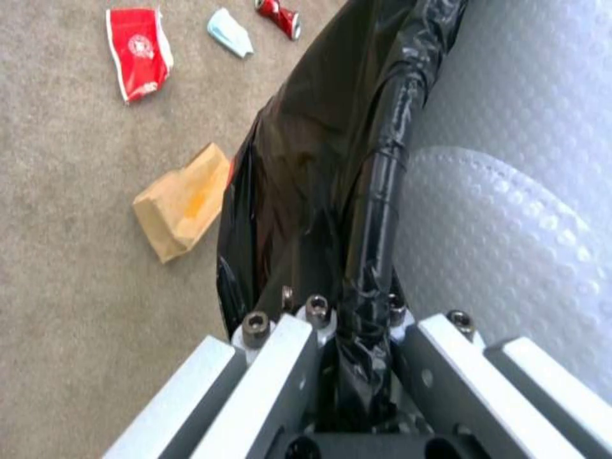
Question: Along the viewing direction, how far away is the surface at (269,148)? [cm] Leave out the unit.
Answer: 12.4

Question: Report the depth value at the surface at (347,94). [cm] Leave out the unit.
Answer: 10.7

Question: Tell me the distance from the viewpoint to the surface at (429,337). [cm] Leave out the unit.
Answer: 8.1

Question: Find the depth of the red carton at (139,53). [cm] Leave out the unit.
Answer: 57.7

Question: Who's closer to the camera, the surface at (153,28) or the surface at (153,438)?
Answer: surface at (153,438)

